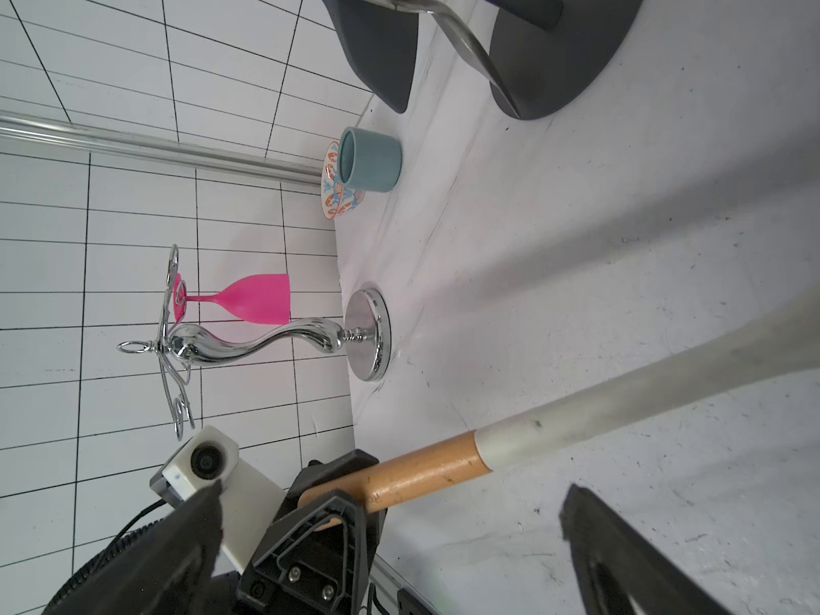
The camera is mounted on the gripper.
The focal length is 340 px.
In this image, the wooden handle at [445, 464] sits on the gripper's right.
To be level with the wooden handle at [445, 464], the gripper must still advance 4.9 centimetres.
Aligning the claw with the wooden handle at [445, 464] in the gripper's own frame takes 2.2 centimetres right and 4.2 centimetres down.
